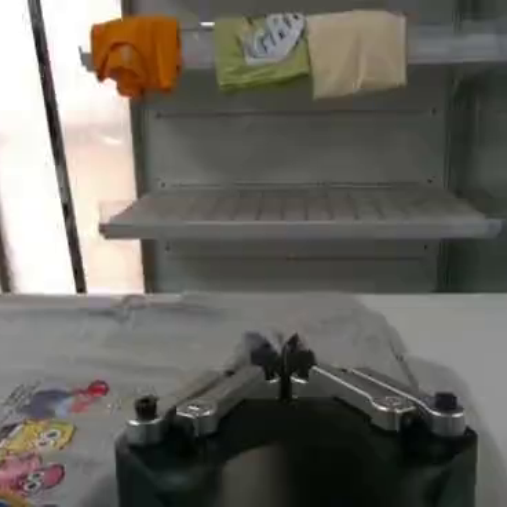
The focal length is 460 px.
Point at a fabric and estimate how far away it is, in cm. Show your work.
Location: (259, 44)
Edges: (215, 55), (307, 48)
Size in the image = sqrt((307 - 215)^2 + (55 - 48)^2) = 92 px
True size: about 18.5 cm
Depth = focal length * true size / size in the image = 460 * 18.5 / 92 = 92.5 cm
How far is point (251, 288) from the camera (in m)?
1.443
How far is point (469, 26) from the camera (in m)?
1.153
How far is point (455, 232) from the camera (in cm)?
100.6
